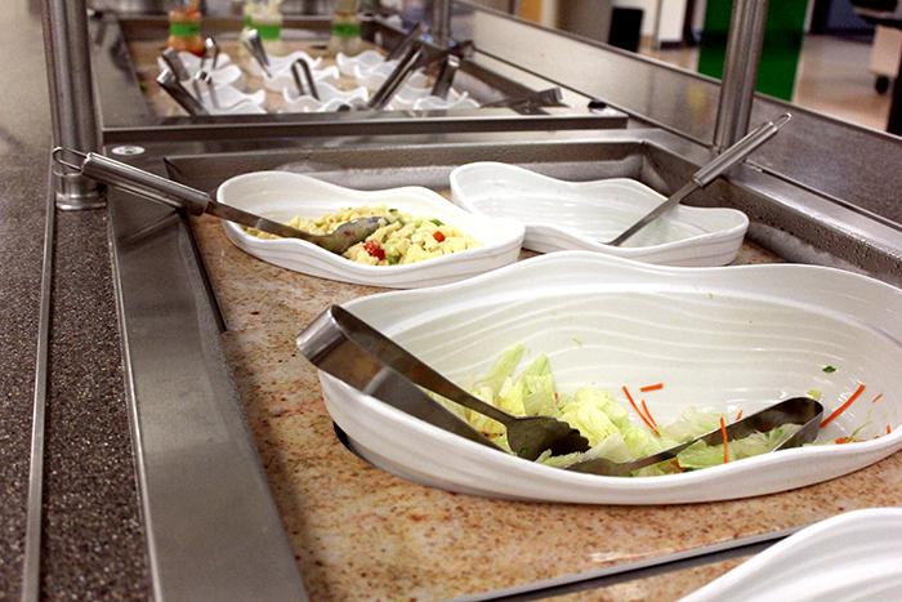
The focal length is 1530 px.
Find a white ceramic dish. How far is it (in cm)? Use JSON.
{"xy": [598, 217], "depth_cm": 154.1}
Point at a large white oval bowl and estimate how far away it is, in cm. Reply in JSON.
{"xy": [338, 197], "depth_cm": 149.6}
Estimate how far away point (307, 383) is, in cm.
115.8
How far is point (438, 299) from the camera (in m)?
1.192
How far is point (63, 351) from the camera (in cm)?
115.5
